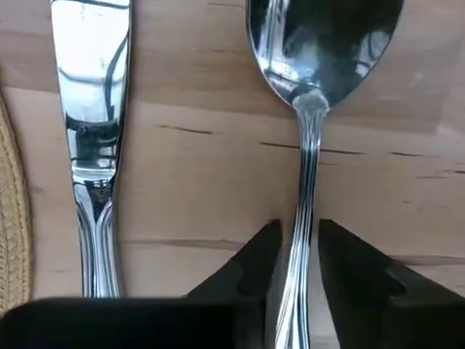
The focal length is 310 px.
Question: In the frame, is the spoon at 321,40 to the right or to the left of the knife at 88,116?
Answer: right

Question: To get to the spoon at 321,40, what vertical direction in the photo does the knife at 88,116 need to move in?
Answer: up

